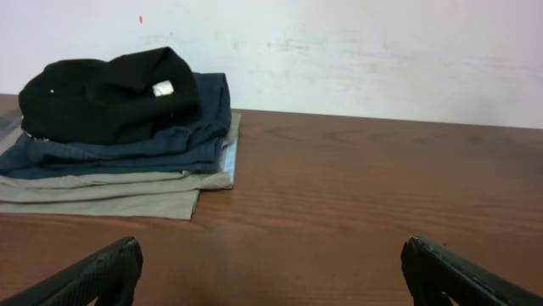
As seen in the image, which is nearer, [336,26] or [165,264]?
[165,264]

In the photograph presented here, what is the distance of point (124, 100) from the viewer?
1.266 ft

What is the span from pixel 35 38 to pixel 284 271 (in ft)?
2.02

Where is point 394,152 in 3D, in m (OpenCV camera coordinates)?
(0.225, -0.001, 0.509)

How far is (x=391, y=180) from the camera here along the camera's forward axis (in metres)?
0.43

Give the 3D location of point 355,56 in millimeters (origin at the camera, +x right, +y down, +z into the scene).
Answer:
(168, -198, 561)

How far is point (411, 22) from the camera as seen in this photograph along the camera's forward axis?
53.1cm

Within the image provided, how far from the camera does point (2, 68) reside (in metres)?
0.54

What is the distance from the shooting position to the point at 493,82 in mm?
604

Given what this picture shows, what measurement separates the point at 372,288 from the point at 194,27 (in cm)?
50.8

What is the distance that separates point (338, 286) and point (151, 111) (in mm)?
315

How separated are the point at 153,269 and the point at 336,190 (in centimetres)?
25.2

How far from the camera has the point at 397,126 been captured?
614 millimetres

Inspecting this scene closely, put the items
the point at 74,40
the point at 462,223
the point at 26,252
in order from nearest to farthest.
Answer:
the point at 26,252, the point at 462,223, the point at 74,40

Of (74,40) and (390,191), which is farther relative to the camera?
(74,40)

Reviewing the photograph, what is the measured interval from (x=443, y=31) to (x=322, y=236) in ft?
1.62

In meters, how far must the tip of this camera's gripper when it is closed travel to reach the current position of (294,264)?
0.21

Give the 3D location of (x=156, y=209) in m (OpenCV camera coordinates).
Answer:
(-0.138, 0.066, 0.325)

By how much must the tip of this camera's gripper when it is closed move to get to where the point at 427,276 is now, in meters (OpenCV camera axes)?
(0.047, 0.003, -0.013)

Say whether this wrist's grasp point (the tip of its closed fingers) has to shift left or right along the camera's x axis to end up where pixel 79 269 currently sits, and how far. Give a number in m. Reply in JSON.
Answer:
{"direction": "left", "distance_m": 0.048}

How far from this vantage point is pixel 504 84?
60.9cm

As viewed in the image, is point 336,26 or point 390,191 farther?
point 336,26

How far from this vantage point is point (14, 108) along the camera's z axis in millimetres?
511

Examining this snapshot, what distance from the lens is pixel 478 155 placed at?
0.54 meters

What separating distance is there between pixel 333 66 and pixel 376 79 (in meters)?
0.10

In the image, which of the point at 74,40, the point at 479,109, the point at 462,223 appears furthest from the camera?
the point at 479,109

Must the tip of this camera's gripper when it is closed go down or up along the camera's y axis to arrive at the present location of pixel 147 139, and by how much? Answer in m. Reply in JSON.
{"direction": "up", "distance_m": 0.051}
